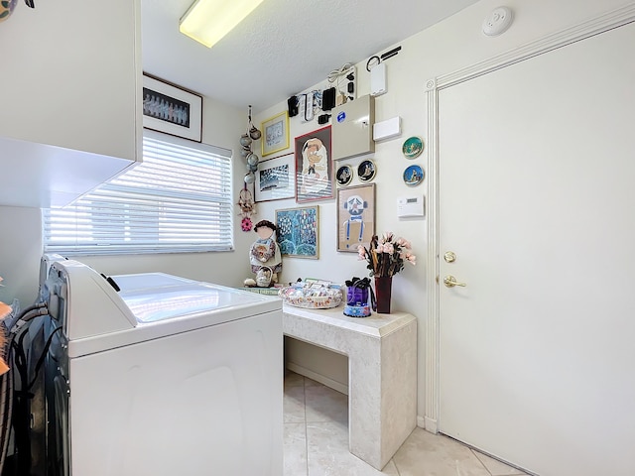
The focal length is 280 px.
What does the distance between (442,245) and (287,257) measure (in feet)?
4.53

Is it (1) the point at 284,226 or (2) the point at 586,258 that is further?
(1) the point at 284,226

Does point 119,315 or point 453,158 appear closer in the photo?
point 119,315

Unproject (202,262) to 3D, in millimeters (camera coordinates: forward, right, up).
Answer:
(2443, -1014, -215)

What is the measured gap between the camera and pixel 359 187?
202 centimetres

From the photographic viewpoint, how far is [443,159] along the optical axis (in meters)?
1.66

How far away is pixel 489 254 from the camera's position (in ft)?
4.98

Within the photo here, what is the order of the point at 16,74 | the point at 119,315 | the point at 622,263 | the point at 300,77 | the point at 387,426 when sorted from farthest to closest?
the point at 300,77 → the point at 387,426 → the point at 622,263 → the point at 119,315 → the point at 16,74

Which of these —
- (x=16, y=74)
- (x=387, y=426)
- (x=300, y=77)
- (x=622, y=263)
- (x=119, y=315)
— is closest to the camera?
(x=16, y=74)

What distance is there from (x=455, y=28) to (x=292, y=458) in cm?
258

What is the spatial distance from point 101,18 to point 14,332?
0.70 meters

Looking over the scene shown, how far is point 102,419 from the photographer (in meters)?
0.61

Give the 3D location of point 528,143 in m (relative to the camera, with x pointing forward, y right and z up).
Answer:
(1.40, 1.07, 0.48)

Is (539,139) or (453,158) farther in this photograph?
(453,158)

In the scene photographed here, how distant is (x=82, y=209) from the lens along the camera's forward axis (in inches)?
74.7

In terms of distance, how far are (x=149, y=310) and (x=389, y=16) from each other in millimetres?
1901

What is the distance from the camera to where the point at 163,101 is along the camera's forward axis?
2.19 meters

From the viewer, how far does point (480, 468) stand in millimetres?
1438

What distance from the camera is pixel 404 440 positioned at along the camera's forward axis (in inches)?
64.2

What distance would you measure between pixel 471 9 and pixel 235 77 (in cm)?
163

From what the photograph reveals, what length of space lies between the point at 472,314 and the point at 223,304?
1.38 meters

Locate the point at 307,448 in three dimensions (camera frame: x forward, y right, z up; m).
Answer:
(1.59, -0.06, -1.22)

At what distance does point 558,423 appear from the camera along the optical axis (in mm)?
1326
